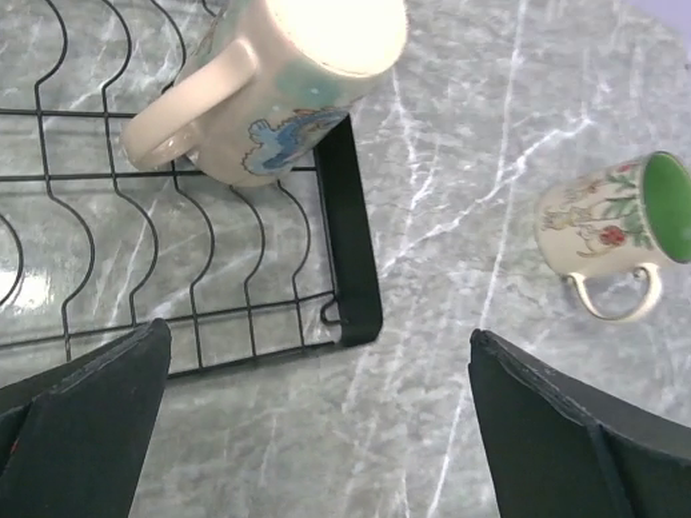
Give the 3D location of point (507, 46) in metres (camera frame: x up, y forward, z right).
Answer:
(0.223, 0.555, 0.170)

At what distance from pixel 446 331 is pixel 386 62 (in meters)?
0.265

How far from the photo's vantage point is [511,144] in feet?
1.742

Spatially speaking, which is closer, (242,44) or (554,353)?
(242,44)

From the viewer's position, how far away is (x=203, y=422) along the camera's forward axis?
0.331 m

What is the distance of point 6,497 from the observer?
0.076m

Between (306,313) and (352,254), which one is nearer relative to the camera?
(352,254)

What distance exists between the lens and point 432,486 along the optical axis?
413mm

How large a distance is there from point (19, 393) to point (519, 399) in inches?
3.81

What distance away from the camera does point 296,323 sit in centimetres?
37.6

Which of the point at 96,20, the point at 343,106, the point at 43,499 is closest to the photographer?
the point at 43,499

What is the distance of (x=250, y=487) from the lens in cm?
33.9

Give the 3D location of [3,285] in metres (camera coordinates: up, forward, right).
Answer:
(-0.015, 0.288, -0.192)

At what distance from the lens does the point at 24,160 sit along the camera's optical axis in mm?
304

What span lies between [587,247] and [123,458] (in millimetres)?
462

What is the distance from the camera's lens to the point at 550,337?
1.684ft

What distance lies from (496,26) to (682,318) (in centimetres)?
42.1

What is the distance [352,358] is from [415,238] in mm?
119

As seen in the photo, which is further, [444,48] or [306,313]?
[444,48]

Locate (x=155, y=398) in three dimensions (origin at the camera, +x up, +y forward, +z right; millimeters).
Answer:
(-37, 137, -51)

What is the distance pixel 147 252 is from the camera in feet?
1.086

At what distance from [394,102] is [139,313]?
0.911 ft

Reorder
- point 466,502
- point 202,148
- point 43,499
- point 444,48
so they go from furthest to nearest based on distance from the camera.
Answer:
point 444,48 > point 466,502 > point 202,148 > point 43,499
